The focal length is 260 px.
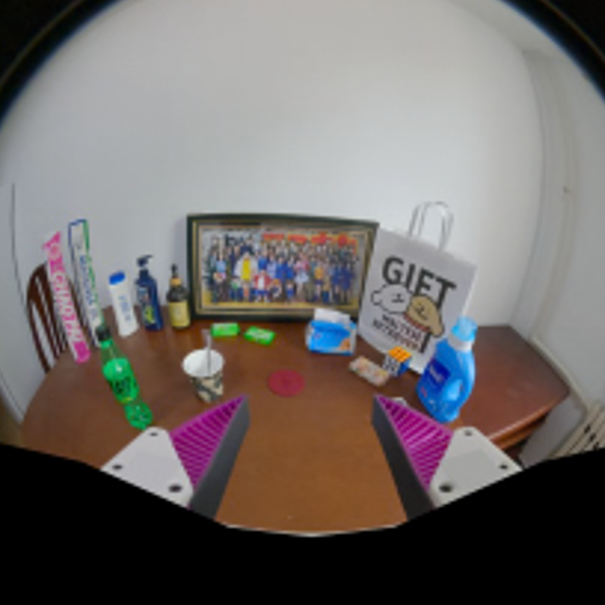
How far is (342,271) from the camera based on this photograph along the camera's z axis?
2.832 ft

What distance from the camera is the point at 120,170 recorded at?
0.65 m

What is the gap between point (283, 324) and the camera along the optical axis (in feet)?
2.85

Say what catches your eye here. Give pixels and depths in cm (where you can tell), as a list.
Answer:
- blue bottle (449, 372): 49.4 cm
- white gift bag (419, 286): 62.7 cm
- pink box (66, 295)
- brown wooden table (312, 446): 46.7 cm
- green bottle (131, 387): 39.2 cm
- small white cup (206, 363): 57.2 cm

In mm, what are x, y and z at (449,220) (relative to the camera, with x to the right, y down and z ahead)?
(351, -197, 529)

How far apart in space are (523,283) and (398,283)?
1013 millimetres

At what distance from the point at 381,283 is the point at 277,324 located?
1.198 feet

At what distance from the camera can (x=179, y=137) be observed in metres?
0.65

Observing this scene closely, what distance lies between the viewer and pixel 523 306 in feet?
3.30

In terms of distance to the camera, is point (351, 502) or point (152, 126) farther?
point (152, 126)

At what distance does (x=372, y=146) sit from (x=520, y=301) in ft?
3.67

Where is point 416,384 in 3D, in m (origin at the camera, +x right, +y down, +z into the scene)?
(0.311, 0.224, 0.638)

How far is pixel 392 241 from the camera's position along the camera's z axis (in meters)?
0.66

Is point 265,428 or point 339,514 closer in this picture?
point 339,514

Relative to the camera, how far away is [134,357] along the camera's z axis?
2.075 ft

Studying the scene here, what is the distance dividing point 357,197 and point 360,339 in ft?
1.56

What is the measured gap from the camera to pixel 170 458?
0.250 feet

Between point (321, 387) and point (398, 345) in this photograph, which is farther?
point (398, 345)
